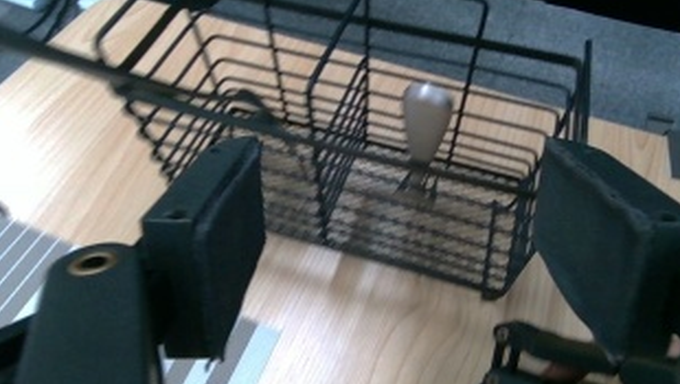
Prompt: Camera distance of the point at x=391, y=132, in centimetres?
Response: 34.8 centimetres

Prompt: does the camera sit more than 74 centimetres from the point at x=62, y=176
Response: no

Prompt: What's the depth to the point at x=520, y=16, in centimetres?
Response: 138.7 centimetres

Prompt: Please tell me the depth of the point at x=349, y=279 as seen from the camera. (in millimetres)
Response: 293 millimetres

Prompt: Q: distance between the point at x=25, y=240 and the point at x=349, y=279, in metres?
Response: 0.212 metres

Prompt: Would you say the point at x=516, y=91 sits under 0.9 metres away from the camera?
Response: no

